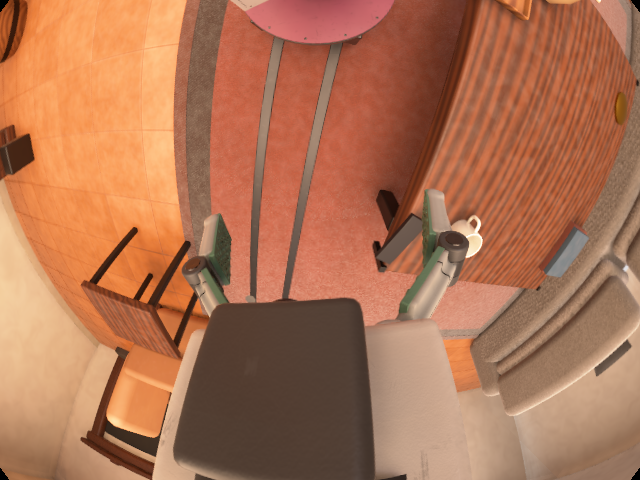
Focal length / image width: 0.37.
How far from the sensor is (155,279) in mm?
1538

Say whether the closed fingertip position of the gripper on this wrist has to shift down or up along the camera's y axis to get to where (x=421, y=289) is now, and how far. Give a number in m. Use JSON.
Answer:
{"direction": "down", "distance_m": 0.036}

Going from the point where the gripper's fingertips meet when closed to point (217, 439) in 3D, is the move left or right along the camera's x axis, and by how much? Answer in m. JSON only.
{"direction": "left", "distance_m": 0.016}

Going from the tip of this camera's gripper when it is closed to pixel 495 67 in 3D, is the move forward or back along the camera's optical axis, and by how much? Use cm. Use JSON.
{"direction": "forward", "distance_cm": 20.2}

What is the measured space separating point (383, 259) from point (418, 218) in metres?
0.17

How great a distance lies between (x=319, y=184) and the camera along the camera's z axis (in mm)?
1042

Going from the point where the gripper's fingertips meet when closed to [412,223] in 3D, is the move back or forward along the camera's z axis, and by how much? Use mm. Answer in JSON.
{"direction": "forward", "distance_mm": 476}

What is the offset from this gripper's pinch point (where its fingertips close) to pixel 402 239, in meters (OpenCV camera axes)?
(0.242, 0.016, 0.511)

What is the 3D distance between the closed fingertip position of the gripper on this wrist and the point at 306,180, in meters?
0.90

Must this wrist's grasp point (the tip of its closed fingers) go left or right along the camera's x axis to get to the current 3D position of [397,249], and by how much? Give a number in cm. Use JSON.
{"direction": "right", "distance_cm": 23.5}

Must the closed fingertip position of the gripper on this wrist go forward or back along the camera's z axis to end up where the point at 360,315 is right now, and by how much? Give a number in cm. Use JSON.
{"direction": "back", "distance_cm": 11.7}

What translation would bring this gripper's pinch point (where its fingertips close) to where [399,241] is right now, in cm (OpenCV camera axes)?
(23.4, 2.2, 51.6)

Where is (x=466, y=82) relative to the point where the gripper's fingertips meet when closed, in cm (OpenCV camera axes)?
(34.9, -35.9, 24.3)

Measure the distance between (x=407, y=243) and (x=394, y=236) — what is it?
0.05m

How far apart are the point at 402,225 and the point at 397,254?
0.10 metres

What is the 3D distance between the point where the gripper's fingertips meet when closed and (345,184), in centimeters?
92.0

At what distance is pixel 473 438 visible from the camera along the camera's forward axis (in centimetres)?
288.2

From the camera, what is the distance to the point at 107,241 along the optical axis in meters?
1.31

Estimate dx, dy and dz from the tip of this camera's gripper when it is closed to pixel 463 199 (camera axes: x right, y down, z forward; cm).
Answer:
(41.9, -10.1, 44.1)

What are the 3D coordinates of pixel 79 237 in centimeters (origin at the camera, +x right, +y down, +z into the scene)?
(-208.8, -2.2, 129.3)
